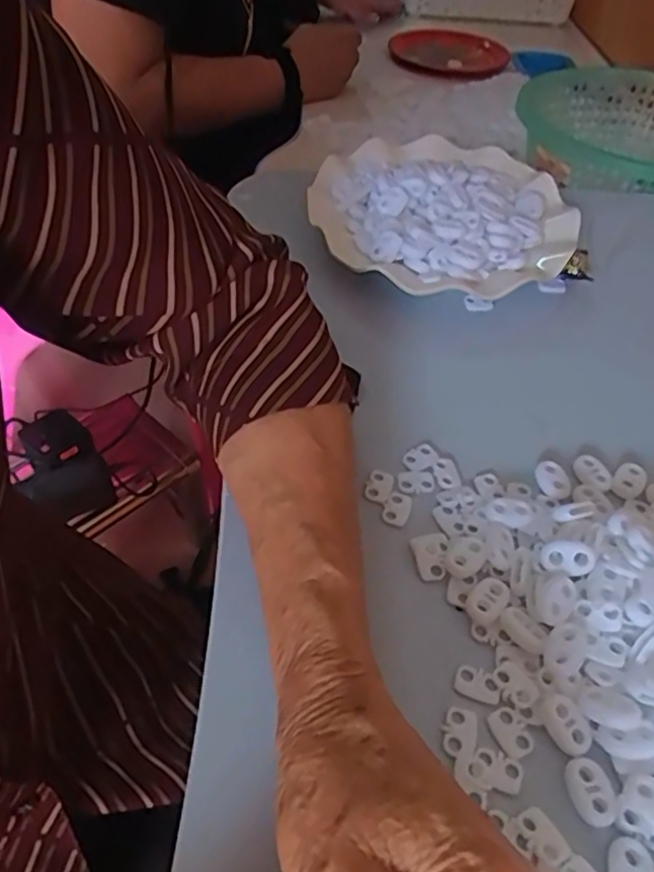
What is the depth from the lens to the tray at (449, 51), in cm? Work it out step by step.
Opposite edges: (388, 45), (509, 62)
True size across the line of sight ≈ 18.0 cm
Apparent size = √((509 − 388)² + (62 − 45)²) = 122 px
Focal length ≈ 660 px
Depth = focal length × true size ÷ apparent size = 660 × 18.0 ÷ 122 = 97.4 cm
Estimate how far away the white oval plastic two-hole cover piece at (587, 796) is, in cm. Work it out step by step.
Opposite edges: (577, 757), (605, 827)
True size across the line of sight ≈ 2.7 cm
Apparent size = √((605 − 577)² + (827 − 757)²) = 75 px
Depth = focal length × true size ÷ apparent size = 660 × 2.7 ÷ 75 = 23.8 cm
